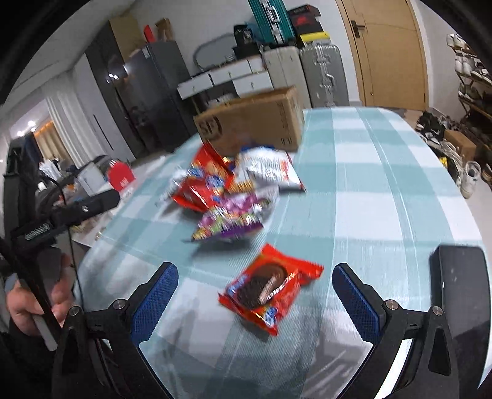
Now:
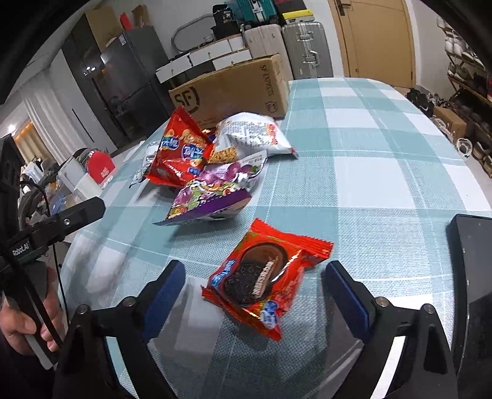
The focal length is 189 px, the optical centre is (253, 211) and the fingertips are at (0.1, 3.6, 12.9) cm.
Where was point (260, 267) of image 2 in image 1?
[265, 281]
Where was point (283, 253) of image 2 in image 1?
[284, 271]
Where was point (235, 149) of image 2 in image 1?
[252, 182]
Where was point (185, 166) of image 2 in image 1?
[209, 193]
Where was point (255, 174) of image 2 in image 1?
[268, 207]
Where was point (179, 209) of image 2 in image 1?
[203, 231]
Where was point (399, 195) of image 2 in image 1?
[390, 227]
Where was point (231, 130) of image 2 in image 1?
[249, 164]
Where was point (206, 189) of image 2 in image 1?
[227, 217]
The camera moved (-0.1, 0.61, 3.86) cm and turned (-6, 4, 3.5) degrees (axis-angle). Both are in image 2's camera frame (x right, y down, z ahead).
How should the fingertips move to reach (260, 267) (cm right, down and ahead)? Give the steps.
Match in image 1: (265, 281)
Lens distortion: small
With the camera's turn undone = (265, 281) rotated by (6, -4, -3.5) degrees = (255, 259)
Shift in y = 259 - 267 = -8 px, too small to triangulate
Depth by eye ≈ 10.9 cm
Right of the camera = (x - centre x) × depth / focal length = (260 - 253) × 10.9 / 189 = 0.4 cm
Down from the camera = (y - centre y) × depth / focal length = (267 - 211) × 10.9 / 189 = 3.2 cm
From the fingertips = (right, down, depth) - fingertips = (0.4, 3.2, 10.9) - (0.1, 3.6, 12.9) = (0.3, -0.4, -2.0) cm
Between the fingers? yes
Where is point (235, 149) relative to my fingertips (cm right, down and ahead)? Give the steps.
Match in image 1: (252, 182)
Lens distortion: too large to triangulate
Depth by eye ≈ 21.3 cm
Right of the camera ≈ -2.2 cm
Down from the camera ≈ -7.3 cm
From the fingertips = (right, down, depth) - fingertips = (-2.2, -7.3, 21.3) - (0.1, 3.6, 12.9) = (-2.3, -10.9, 8.4) cm
Between the fingers? no
